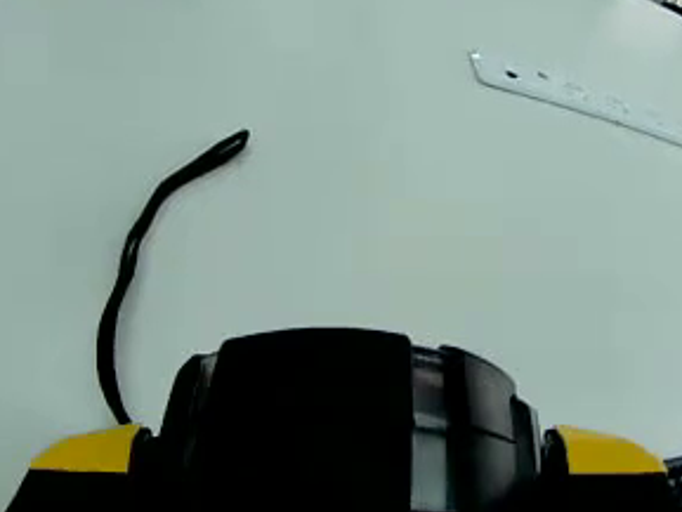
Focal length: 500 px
Q: Estimate the real-world distance between the spot at pixel <102, 312> and the spot at pixel <53, 1>. Answer in cm. No need to be exact. Return JSON.
A: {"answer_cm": 31}
Q: Does the photo show a thin black lanyard? Return JSON.
A: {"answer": true}
